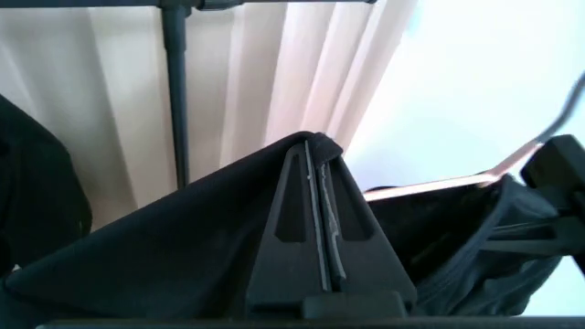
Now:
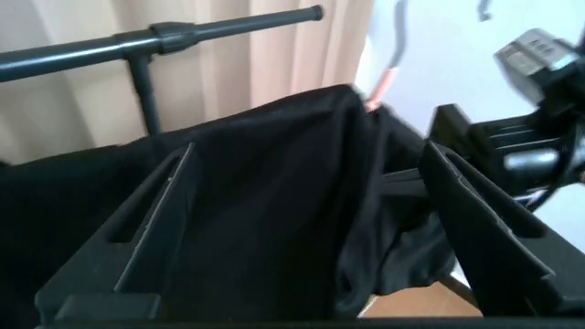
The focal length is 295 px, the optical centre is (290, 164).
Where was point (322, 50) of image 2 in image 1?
[355, 38]
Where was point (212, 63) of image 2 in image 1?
[242, 33]
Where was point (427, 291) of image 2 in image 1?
hidden
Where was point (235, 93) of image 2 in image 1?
[260, 69]
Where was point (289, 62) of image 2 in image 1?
[320, 45]
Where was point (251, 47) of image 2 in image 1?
[285, 23]
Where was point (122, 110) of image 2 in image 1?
[143, 68]
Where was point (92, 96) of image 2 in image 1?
[114, 49]
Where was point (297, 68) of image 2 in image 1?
[327, 53]
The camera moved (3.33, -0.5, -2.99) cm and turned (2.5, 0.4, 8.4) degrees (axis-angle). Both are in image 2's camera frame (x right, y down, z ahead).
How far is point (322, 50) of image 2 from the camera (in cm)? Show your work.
In image 1: (355, 38)
Lens distortion: small
Without the rotation = (355, 38) rotated by (-2.5, -0.4, -8.4) degrees = (334, 45)
Parallax in x = 334 - 322 = 12 px
Pixels from centre = 334 - 290 = 44 px
Depth = (focal length * move right - pixels from centre * move ahead) / parallax = (295 * 3.33 - 44 * (-2.99)) / 12 = (982.35 - (-131.56)) / 12 = 1113.91 / 12 = 92.8 cm
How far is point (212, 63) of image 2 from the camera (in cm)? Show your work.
In image 1: (242, 33)
Lens distortion: small
Without the rotation = (242, 33) rotated by (-2.5, -0.4, -8.4) degrees = (223, 56)
Parallax in x = 223 - 212 = 11 px
Pixels from centre = 223 - 290 = -67 px
Depth = (focal length * move right - pixels from centre * move ahead) / parallax = (295 * 3.33 - (-67) * (-2.99)) / 11 = (982.35 - 200.33) / 11 = 782.02 / 11 = 71.1 cm
